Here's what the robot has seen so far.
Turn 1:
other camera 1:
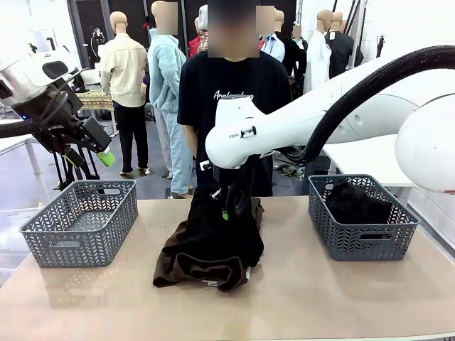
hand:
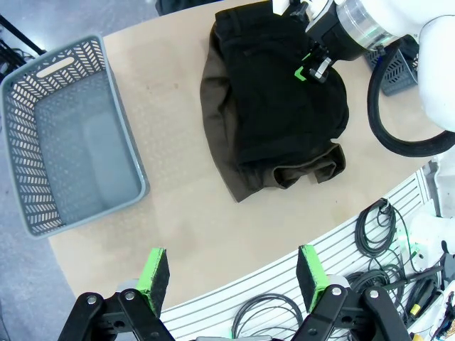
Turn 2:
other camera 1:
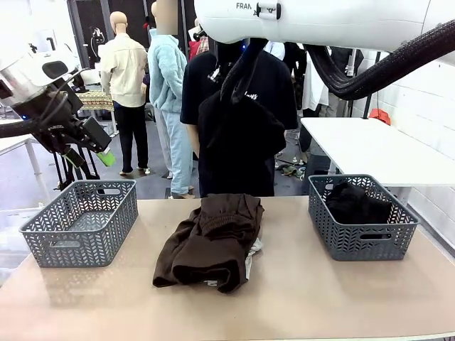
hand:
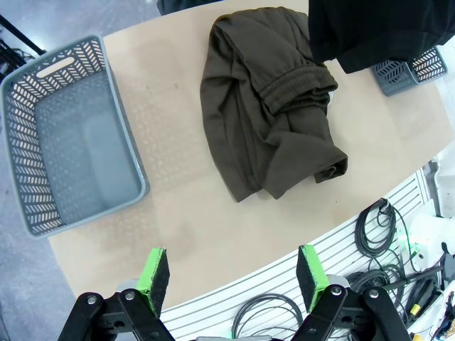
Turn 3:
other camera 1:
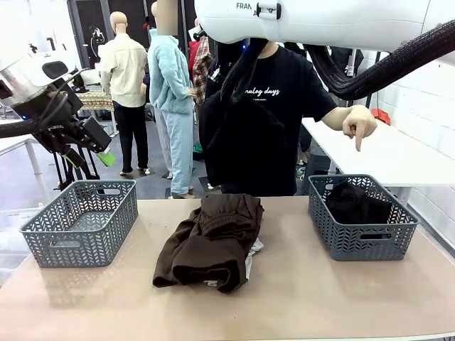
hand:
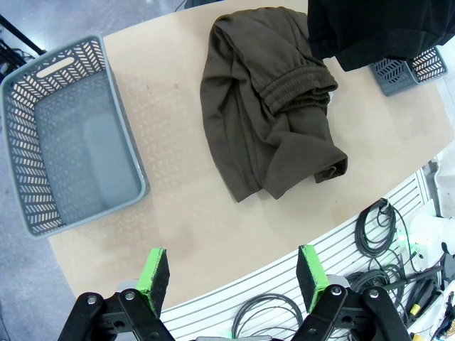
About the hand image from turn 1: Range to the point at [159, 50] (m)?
Around 0.499 meters.

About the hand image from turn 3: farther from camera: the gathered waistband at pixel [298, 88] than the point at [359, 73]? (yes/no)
no

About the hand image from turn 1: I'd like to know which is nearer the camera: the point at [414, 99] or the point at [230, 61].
The nearer one is the point at [230, 61].

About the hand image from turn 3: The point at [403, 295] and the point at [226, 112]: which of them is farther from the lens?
The point at [403, 295] is more distant.

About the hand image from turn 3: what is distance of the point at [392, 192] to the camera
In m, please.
Looks like 0.713 meters.

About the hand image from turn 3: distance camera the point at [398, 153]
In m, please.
The camera is 0.573 meters from the point at [398, 153].

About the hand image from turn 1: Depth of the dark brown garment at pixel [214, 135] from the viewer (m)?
About 0.489 meters.

